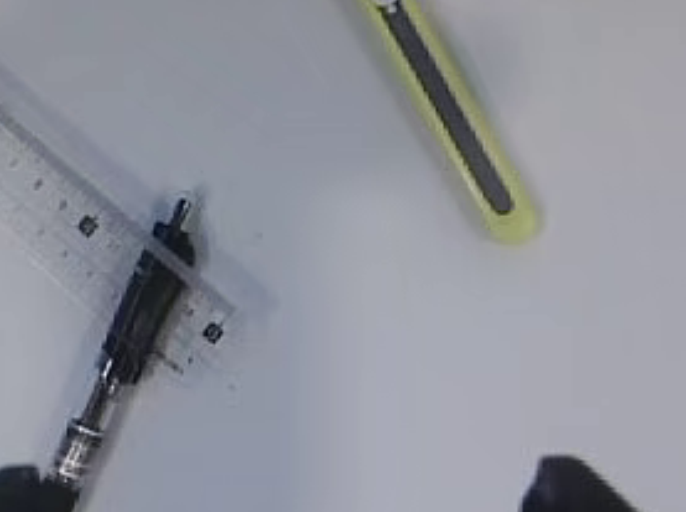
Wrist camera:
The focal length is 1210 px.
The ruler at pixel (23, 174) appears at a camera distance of 14 inches.
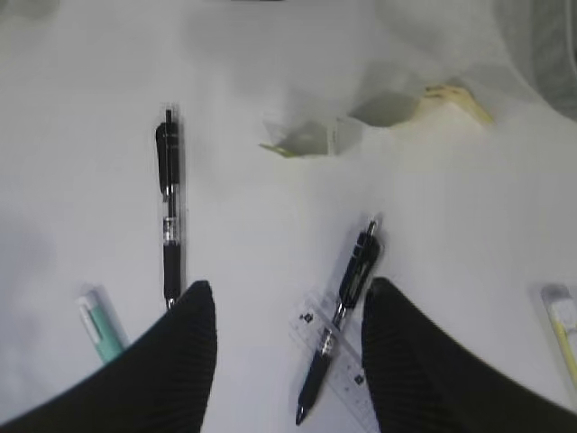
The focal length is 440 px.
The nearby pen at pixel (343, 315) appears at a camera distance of 12 inches.
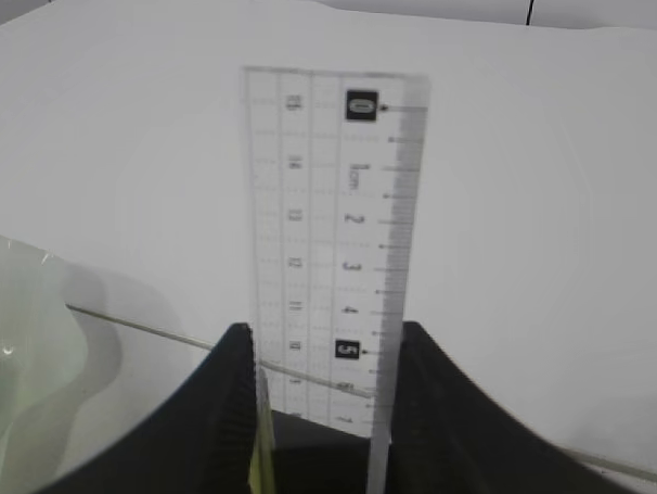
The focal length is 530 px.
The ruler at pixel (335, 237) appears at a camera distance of 4 inches.
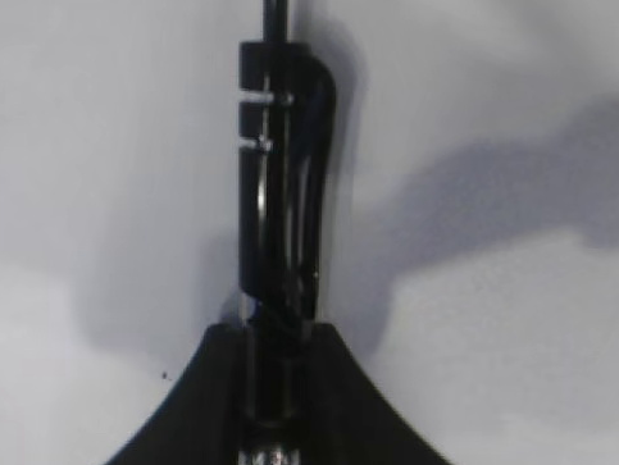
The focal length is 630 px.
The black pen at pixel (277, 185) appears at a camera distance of 4 inches.
